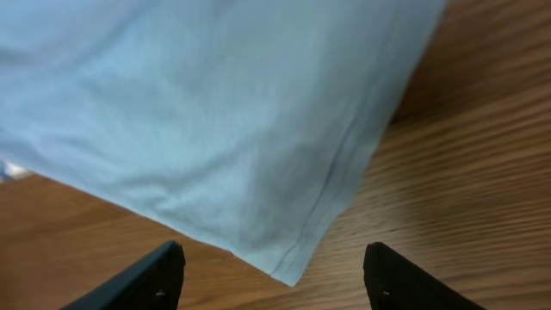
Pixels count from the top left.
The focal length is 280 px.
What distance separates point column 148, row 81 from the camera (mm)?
Maybe 163mm.

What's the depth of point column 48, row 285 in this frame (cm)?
Roughly 29.1cm.

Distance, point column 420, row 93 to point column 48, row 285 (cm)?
Best guess: 38.2cm.

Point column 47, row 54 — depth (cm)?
That's 17.9cm.

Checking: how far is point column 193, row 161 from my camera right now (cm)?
Approximately 17.4cm.

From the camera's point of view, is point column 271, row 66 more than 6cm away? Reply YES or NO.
YES

